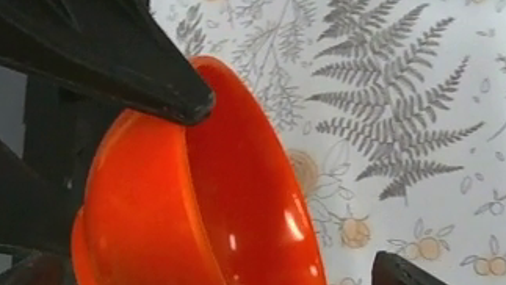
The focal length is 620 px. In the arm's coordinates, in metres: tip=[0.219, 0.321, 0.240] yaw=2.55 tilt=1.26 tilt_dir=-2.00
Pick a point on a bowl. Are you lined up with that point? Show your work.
Bowl: at (196, 252)
Spot straight below the gripper: (214, 267)
Offset right in the image ≈ -0.001 m
Offset up in the image ≈ 0.002 m
Image right, in the arm's axes = (cos(yaw), sin(yaw)) = (cos(2.55), sin(2.55)) = (-0.830, 0.558)
Image up, in the arm's axes = (-sin(yaw), cos(yaw)) = (-0.558, -0.830)
Move = offset right * image right + offset up * image up = -0.001 * (-0.830, 0.558) + 0.002 * (-0.558, -0.830) = (0.000, -0.002) m
Goal = tip + move = (0.219, 0.321) + (0.000, -0.002) = (0.219, 0.319) m
Length of the move = sqrt(0.000^2 + (-0.002)^2) = 0.002 m
Lined up (within 0.02 m)? 0.002 < 0.02, so yes
